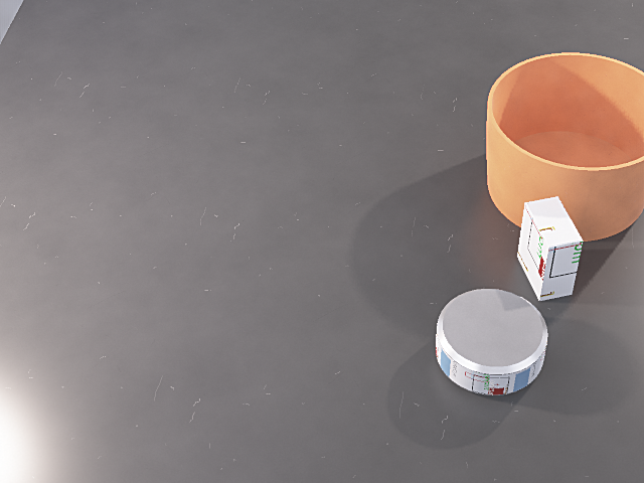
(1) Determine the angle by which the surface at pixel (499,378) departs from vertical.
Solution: 2°
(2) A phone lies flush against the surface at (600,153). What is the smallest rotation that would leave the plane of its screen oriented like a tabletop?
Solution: 0°
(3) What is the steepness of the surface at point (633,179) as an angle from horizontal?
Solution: 87°
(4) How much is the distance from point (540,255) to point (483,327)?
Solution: 8cm
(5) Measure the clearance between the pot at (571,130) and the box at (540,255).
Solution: 1cm
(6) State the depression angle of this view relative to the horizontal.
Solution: 46°
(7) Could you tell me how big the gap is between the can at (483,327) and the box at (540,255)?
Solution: 3cm
